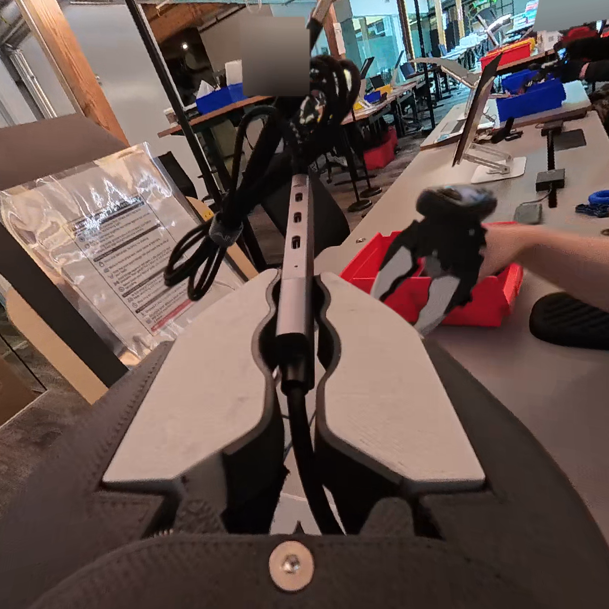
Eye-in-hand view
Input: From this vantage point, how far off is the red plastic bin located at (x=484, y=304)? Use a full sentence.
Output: The range from the camera to the red plastic bin located at (x=484, y=304) is 60.5 cm.
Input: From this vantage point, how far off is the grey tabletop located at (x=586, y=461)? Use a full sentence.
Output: The range from the camera to the grey tabletop located at (x=586, y=461) is 40.6 cm.
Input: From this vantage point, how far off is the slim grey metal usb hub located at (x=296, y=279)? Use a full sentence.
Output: The range from the camera to the slim grey metal usb hub located at (x=296, y=279) is 11.5 cm.
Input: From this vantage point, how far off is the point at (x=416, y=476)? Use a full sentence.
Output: The range from the camera to the point at (x=416, y=476) is 6.5 cm.
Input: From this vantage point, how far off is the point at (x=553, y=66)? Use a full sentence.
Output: The range from the camera to the point at (x=553, y=66) is 220.0 cm.
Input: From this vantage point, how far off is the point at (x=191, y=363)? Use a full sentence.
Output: The range from the camera to the point at (x=191, y=363) is 8.8 cm.
